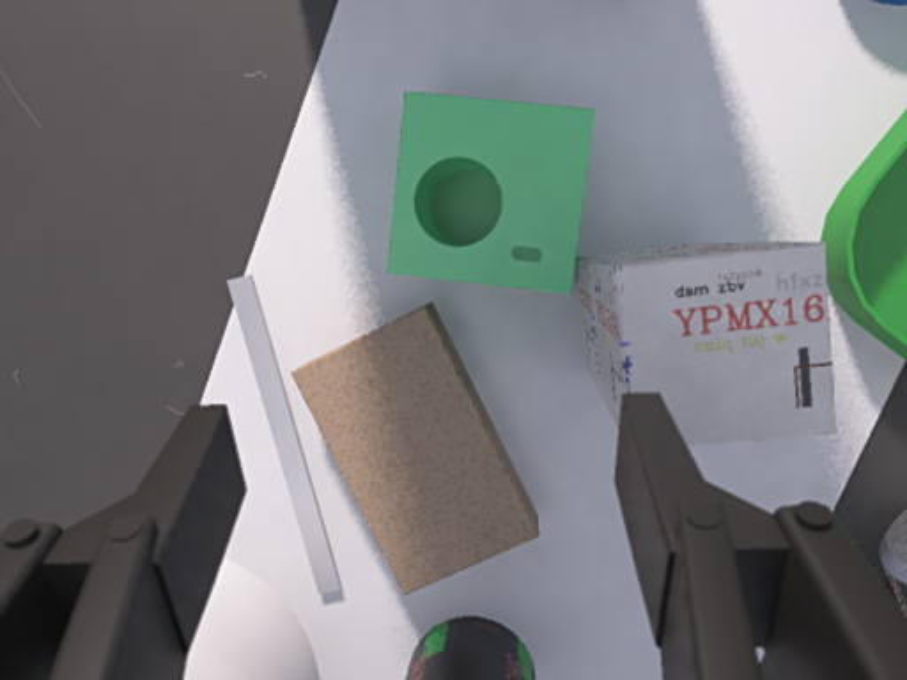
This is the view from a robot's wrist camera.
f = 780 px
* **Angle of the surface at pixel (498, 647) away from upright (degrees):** 0
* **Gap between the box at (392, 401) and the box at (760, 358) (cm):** 4
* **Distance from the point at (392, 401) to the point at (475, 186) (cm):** 9
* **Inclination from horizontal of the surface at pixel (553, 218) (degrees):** 0
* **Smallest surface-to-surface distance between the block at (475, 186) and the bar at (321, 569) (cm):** 6
